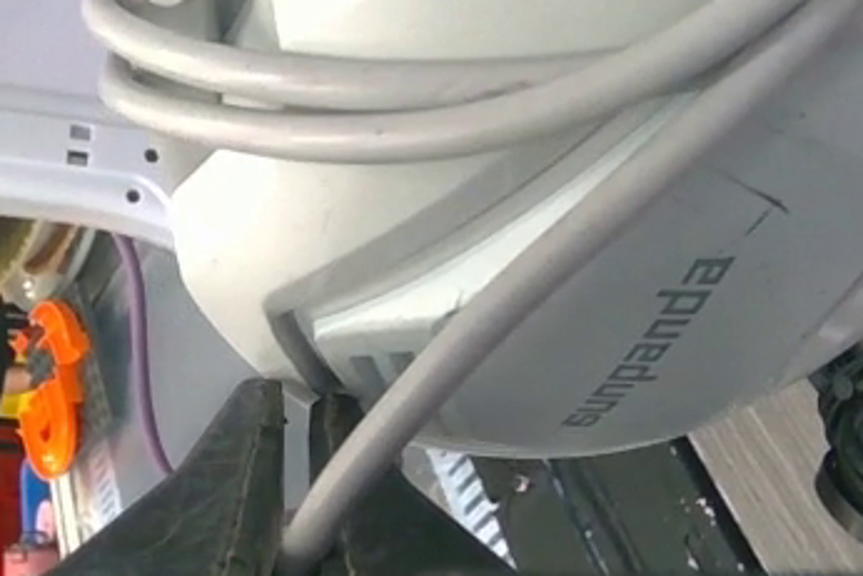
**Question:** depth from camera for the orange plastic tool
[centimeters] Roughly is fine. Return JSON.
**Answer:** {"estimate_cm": 91}

